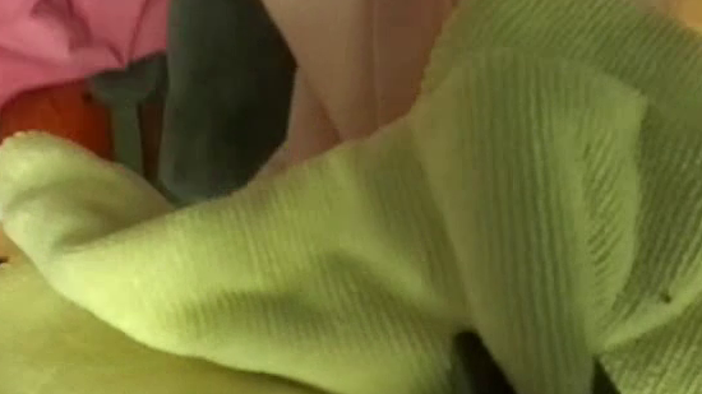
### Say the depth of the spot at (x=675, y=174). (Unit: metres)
Its depth is about 0.16 m.

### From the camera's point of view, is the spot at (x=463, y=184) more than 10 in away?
nope

